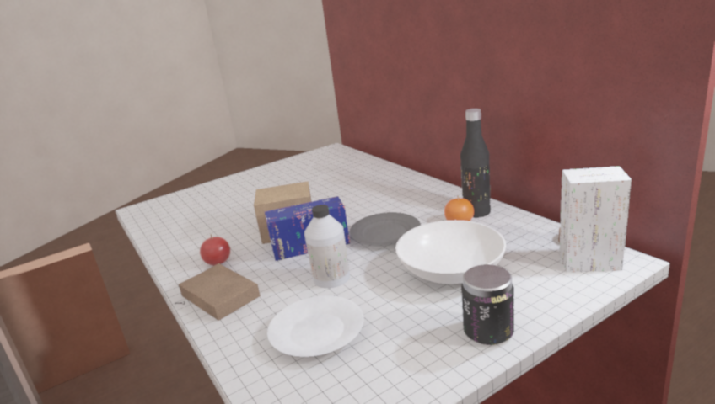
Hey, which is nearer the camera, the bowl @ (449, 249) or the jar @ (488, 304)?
The jar

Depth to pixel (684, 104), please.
Approx. 81.3 cm

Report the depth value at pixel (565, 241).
Approx. 89.6 cm

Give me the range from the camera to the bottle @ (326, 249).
Approx. 91.7 cm

